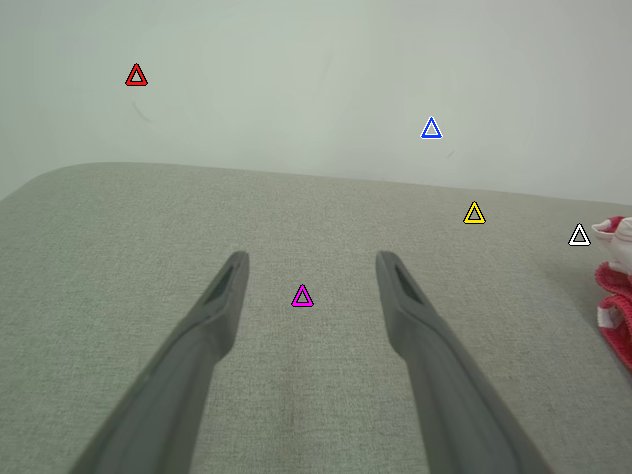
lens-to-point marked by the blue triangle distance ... 58 centimetres
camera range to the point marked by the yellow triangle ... 40 centimetres
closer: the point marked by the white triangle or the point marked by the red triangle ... the point marked by the white triangle
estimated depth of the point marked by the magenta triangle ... 25 centimetres
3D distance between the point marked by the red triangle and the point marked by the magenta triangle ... 48 centimetres
